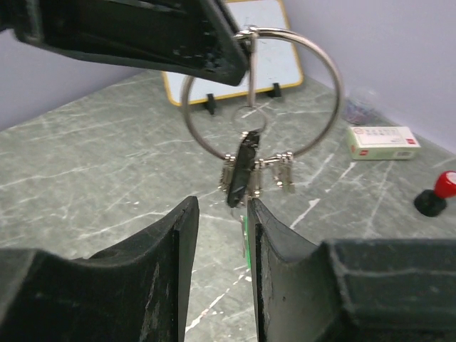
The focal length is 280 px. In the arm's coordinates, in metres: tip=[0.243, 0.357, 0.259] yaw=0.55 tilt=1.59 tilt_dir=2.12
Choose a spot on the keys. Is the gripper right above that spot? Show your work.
Keys: pixel (246, 174)
Going straight down, the gripper lands at: (226, 317)
Error right in the picture ≈ 0.010 m
Error up in the picture ≈ 0.021 m
Picture right, in the arm's axes = (cos(yaw), sin(yaw)) = (cos(0.55), sin(0.55)) = (0.853, 0.523)
Picture up, in the arm's axes = (-sin(yaw), cos(yaw)) = (-0.523, 0.853)
Move = error right * picture right + error up * picture up = 0.010 * (0.853, 0.523) + 0.021 * (-0.523, 0.853) = (-0.002, 0.023) m
Goal = tip + move = (0.243, 0.357) + (-0.002, 0.023) = (0.241, 0.380) m
Distance to move = sqrt((-0.002)^2 + 0.023^2) = 0.023 m
Lined up (within 0.02 m)? 0.023 >= 0.02, so no
